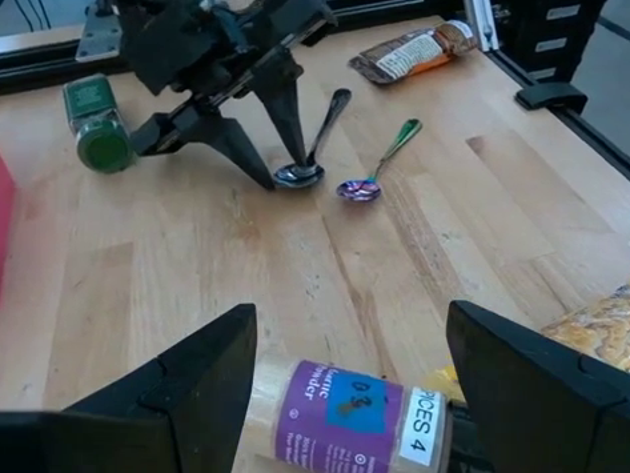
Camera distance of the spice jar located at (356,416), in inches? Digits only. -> 7.0
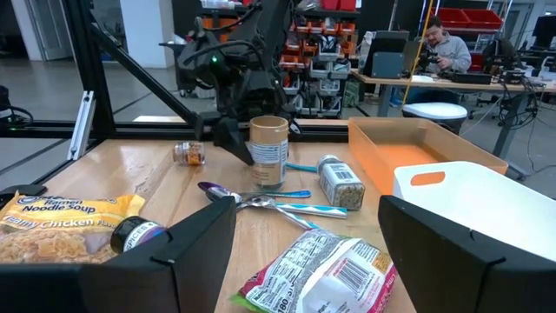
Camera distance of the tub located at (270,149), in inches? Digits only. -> 16.3
